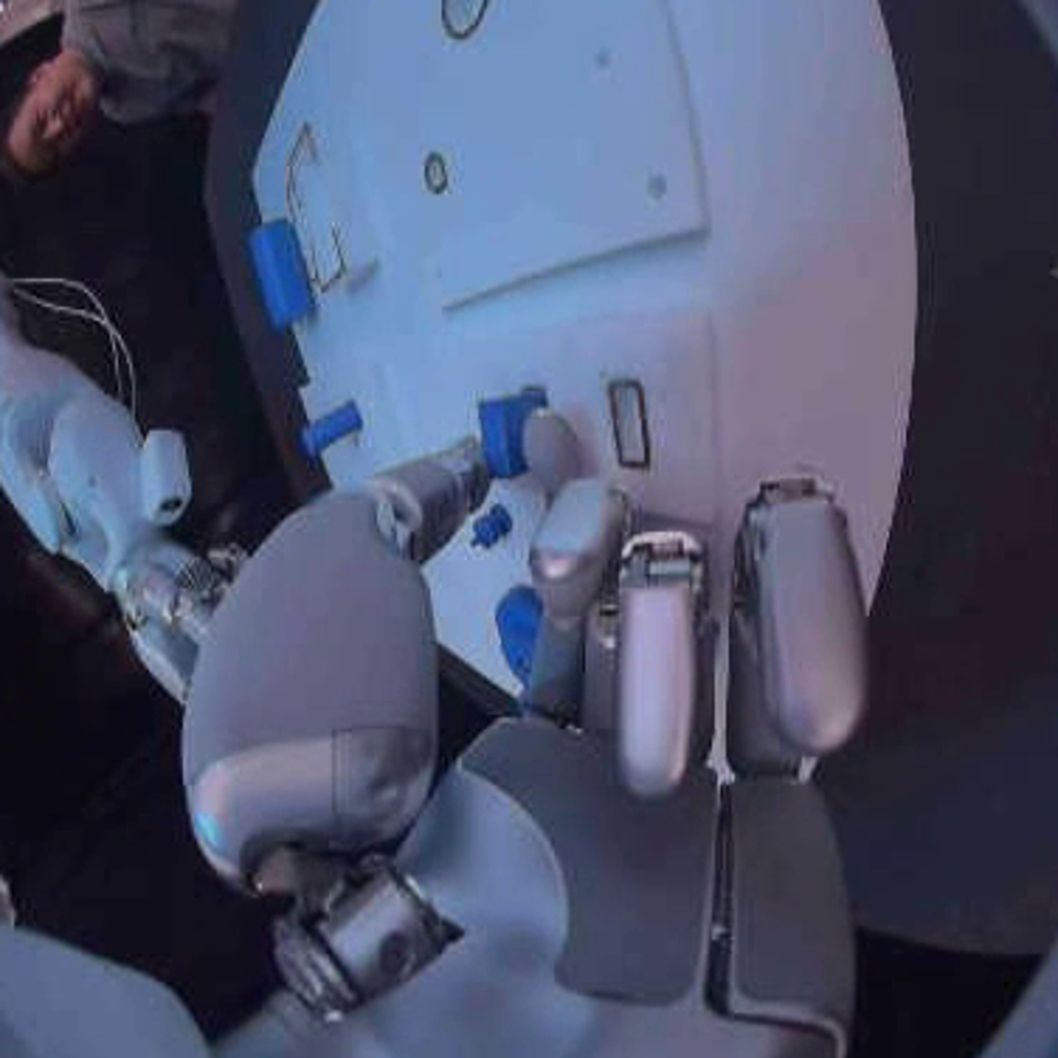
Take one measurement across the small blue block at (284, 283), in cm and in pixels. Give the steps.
True size ≈ 5.6 cm
Edge pixels: (269, 224), (293, 319)
Apparent size = √((293 − 269)² + (319 − 224)²) = 98 px
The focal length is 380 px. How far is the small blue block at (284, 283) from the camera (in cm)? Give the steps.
Distance = focal length × true size / apparent size = 380 × 5.6 / 98 = 21.7 cm
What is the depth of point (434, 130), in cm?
10.8
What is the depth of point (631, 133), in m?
0.073
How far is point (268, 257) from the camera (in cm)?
20.3
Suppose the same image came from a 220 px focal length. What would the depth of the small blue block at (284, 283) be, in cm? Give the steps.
Distance = focal length × true size / apparent size = 220 × 5.6 / 98 = 12.6 cm
